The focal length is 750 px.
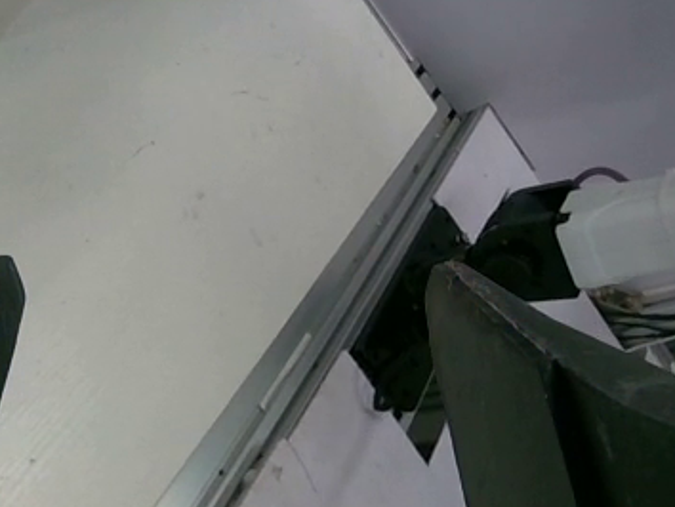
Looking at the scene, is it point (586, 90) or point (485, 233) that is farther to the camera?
point (586, 90)

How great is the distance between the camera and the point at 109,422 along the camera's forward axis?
0.407 m

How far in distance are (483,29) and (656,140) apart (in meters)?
0.206

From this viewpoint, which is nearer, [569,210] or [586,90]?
[569,210]

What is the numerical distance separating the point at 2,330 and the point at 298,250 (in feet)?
1.384

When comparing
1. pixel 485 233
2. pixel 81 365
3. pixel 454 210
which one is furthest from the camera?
pixel 454 210

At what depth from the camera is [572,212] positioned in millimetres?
518

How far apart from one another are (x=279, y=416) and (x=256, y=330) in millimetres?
58

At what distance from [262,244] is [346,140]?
0.507 ft

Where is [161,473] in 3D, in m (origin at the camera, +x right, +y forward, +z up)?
(-0.099, 0.422, -0.124)

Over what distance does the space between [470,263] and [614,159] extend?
1.102 ft

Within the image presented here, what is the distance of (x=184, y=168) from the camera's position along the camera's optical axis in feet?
1.632

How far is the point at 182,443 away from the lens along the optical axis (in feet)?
1.439

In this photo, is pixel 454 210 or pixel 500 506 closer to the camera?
pixel 500 506

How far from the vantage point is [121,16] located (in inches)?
19.44

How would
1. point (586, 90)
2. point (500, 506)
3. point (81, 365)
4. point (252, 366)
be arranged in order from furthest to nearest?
point (586, 90) > point (252, 366) > point (81, 365) > point (500, 506)

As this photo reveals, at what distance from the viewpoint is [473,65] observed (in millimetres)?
805

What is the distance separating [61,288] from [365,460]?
0.827ft

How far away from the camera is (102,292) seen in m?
0.424

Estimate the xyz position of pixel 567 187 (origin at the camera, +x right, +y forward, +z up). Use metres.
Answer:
(0.165, 0.563, 0.049)

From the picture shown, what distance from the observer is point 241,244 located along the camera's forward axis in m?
0.516

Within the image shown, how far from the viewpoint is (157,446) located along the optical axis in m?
0.425

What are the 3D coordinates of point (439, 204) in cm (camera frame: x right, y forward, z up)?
(9.3, 70.6, 4.6)
